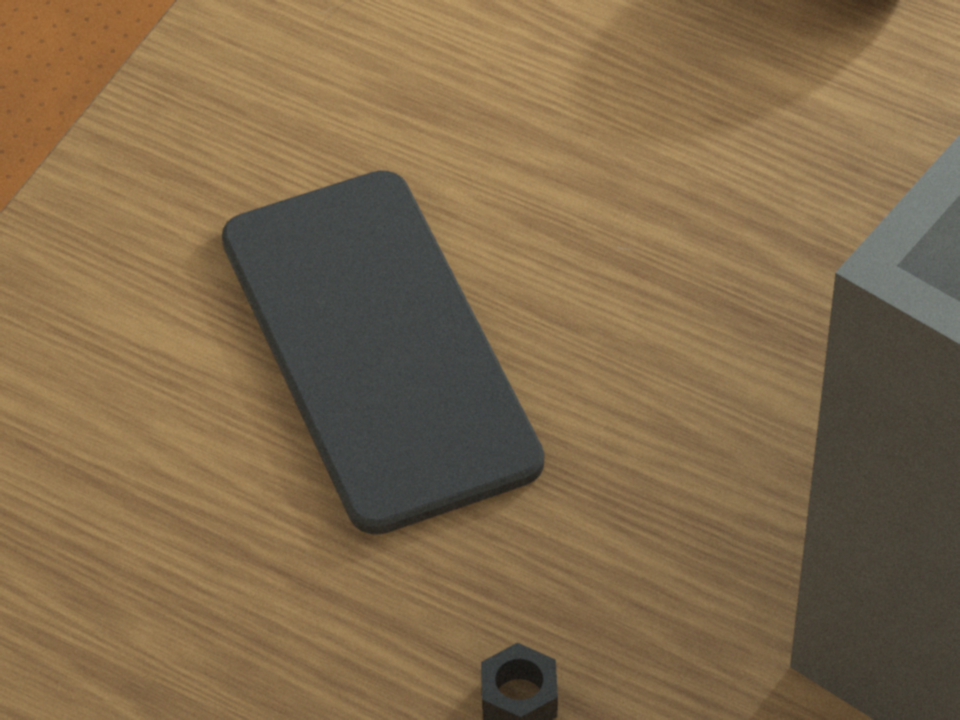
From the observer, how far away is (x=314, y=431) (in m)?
1.24

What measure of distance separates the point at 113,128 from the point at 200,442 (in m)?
0.15

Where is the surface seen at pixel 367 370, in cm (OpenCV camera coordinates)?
(-4.1, 0.4, 125.1)

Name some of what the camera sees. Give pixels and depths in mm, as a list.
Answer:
- phone [381,352]: 1256 mm

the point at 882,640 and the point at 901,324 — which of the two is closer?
the point at 901,324

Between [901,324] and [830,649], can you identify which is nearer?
[901,324]

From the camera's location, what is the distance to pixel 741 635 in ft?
3.91

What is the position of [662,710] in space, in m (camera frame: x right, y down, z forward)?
(0.062, 0.120, 1.173)

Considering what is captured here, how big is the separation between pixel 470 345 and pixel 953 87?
0.752ft

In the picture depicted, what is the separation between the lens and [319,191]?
51.24 inches

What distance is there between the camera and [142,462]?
1.24m

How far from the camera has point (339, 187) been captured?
4.273 ft

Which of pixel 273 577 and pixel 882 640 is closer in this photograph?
pixel 882 640

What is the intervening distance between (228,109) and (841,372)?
14.84 inches

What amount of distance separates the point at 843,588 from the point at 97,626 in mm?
263

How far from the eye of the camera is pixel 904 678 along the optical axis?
1.14m

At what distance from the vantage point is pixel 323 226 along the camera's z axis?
1291mm

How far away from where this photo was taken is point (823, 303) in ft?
4.19
